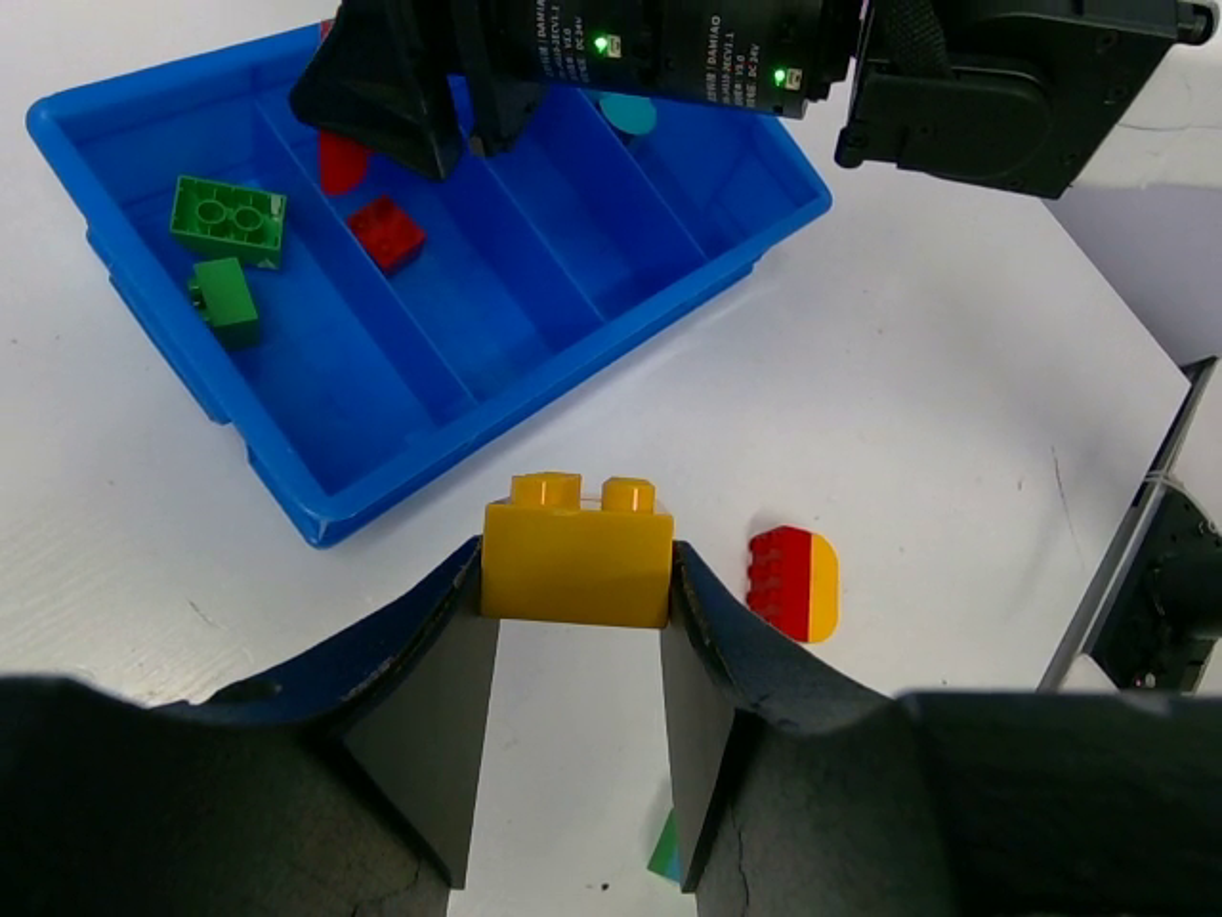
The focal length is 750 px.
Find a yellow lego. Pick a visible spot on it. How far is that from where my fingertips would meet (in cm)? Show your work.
Where the fingertips would meet: pixel (578, 552), depth ≈ 14.9 cm
Yellow lego: pixel (575, 554), depth ≈ 12.2 cm
Forward = object depth − fingertip depth = 12.2 − 14.9 = -2.7 cm
Right of the fingertips ≈ 0.1 cm
Down from the fingertips ≈ -0.3 cm
Straight-line distance = √(forward² + right² + down²) = √((-2.7)² + 0.1² + (-0.3)²) = 2.7 cm
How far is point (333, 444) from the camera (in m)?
0.365
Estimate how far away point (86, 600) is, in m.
0.311
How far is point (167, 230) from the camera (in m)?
0.359
